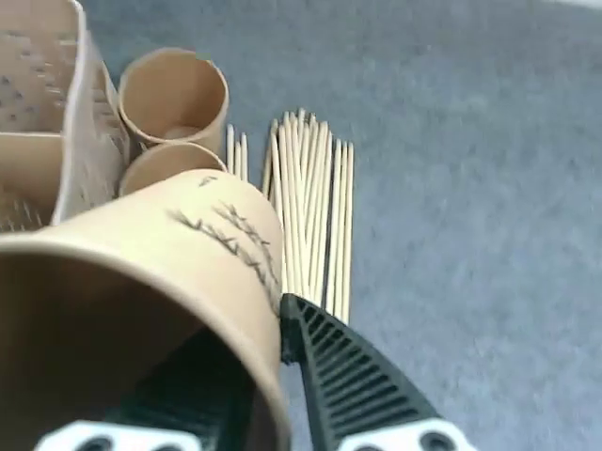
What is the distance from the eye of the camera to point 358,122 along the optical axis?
0.40 meters

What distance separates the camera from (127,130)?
0.961 feet

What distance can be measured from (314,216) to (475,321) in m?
0.16

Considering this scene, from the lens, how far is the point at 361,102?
41.0cm

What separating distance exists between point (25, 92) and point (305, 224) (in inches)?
8.60

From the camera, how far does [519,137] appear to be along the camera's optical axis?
1.376 ft

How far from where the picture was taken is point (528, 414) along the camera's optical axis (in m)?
0.34

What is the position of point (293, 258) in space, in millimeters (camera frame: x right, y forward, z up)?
(-16, 344, -27)

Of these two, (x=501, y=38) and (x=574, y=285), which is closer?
(x=574, y=285)

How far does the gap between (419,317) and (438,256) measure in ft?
0.18

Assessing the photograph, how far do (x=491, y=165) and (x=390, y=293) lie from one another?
0.16 metres

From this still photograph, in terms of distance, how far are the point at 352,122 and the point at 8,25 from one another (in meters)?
0.27

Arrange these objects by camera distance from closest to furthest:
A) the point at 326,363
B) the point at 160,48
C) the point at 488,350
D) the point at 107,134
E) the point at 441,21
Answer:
the point at 326,363 < the point at 107,134 < the point at 488,350 < the point at 160,48 < the point at 441,21

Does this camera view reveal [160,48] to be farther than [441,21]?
No

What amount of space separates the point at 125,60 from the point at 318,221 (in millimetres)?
231

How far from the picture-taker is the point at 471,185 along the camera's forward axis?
0.40 m

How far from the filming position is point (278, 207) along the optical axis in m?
0.36

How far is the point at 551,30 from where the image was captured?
0.47 metres

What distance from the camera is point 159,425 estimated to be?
0.260ft

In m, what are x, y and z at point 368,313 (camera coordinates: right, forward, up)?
(0.046, 0.347, -0.072)

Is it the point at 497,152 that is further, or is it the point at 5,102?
the point at 497,152

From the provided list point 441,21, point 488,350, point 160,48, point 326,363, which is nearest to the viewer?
point 326,363

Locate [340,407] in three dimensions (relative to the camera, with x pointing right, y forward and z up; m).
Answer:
(0.006, 0.086, -0.037)
